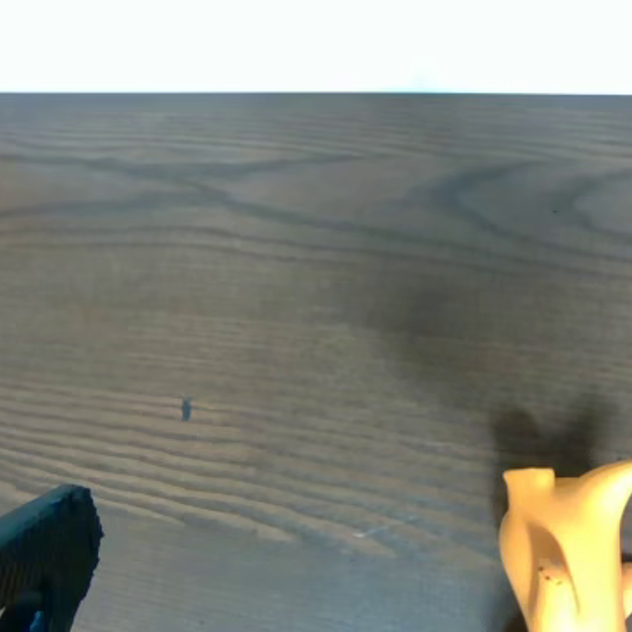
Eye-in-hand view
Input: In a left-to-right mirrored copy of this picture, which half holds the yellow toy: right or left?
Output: left
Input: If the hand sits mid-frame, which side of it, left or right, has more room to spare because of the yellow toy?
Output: left
